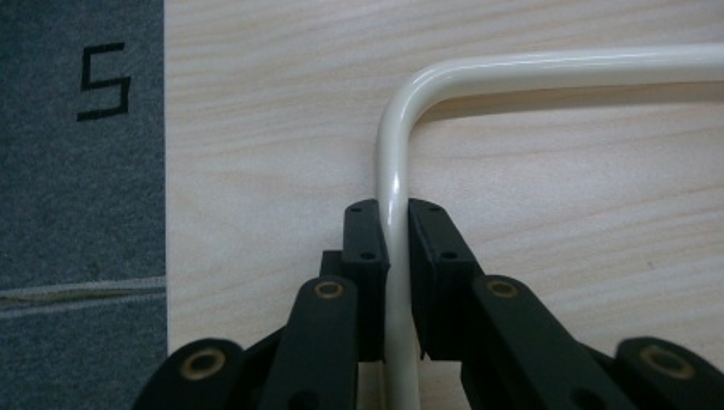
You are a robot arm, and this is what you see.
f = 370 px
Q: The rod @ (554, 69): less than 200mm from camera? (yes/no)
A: yes
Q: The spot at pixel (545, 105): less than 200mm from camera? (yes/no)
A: yes
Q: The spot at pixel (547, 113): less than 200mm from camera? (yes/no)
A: yes
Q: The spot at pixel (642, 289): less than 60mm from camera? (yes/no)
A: no
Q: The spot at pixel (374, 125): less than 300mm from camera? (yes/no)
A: yes
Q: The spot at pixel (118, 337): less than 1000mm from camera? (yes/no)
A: yes
